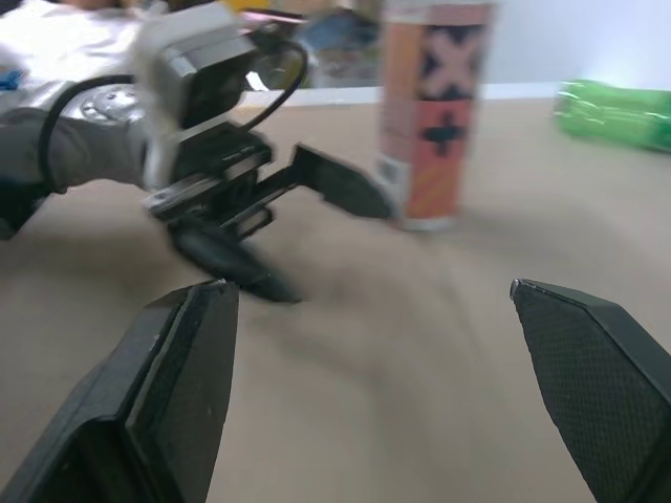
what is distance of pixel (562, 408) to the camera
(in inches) 3.2 in
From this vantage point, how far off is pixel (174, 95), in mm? 188 mm
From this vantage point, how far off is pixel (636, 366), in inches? 2.4 in
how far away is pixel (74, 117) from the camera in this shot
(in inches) 9.7 in
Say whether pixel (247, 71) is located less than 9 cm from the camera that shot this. nope
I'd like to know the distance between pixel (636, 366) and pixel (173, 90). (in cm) 19.6 cm
